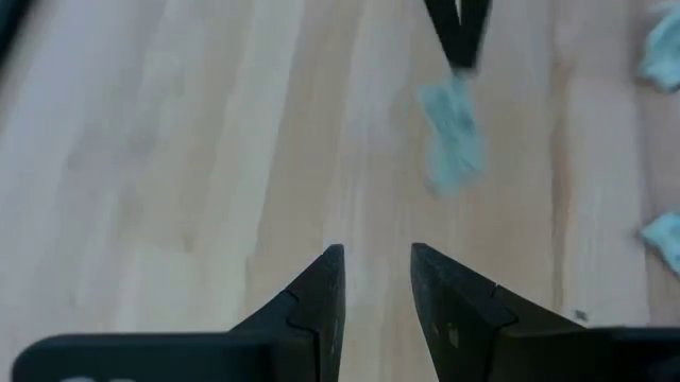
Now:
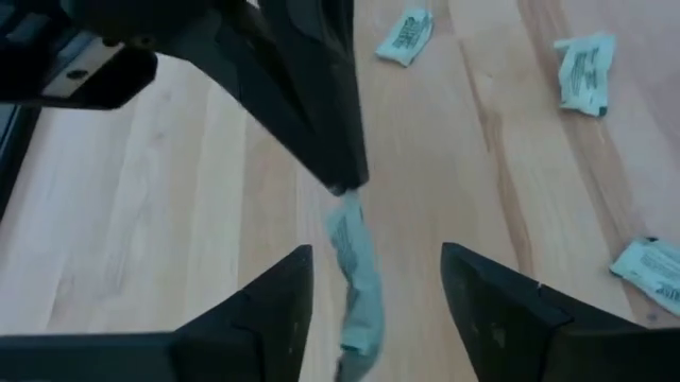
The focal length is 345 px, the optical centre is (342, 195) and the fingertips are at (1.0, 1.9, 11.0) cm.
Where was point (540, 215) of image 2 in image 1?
[586, 173]
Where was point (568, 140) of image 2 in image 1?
[635, 108]
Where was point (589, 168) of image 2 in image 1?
[647, 139]
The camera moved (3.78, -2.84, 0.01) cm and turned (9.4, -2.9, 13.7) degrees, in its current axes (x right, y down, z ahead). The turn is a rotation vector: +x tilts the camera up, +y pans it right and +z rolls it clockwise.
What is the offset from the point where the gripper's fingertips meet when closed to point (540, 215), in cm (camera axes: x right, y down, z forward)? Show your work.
Same point in image 1: (586, 173)
Lens distortion: small
Corrected for the turn = (586, 173) rotated by (-9.4, 2.9, -13.7) degrees = (604, 168)
Parallax in x = 604 - 540 = 64 px
Pixels from centre = 604 - 342 = 262 px
Depth = (focal length × move right - pixels from centre × move ahead) / parallax = (345 × 3.78 - 262 × 0.01) / 64 = (1304.1 - 2.62) / 64 = 1301.48 / 64 = 20.3 cm
Right of the camera = (x - centre x) × depth / focal length = (540 - 342) × 20.3 / 345 = 11.7 cm
Down from the camera = (y - centre y) × depth / focal length = (215 - 195) × 20.3 / 345 = 1.2 cm
Offset = (right, down, depth) - fingertips = (11.7, 1.2, 20.3) - (1.0, 1.9, 11.0) = (10.7, -0.7, 9.3) cm
Would closing now pinch that exact spot? no
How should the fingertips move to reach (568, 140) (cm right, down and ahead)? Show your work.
Same point in image 1: (635, 108)
Lens distortion: small
Corrected for the turn = (635, 108) rotated by (-9.4, 2.9, -13.7) degrees = (630, 95)
Parallax in x = 630 - 568 = 62 px
Pixels from centre = 630 - 342 = 288 px
Depth = (focal length × move right - pixels from centre × move ahead) / parallax = (345 × 3.78 - 288 × 0.01) / 62 = (1304.1 - 2.88) / 62 = 1301.22 / 62 = 21.0 cm
Right of the camera ≈ 13.9 cm
Down from the camera ≈ -3.4 cm
Offset = (right, down, depth) - fingertips = (13.9, -3.4, 21.0) - (1.0, 1.9, 11.0) = (12.9, -5.3, 10.0) cm
Would closing now pinch that exact spot? no
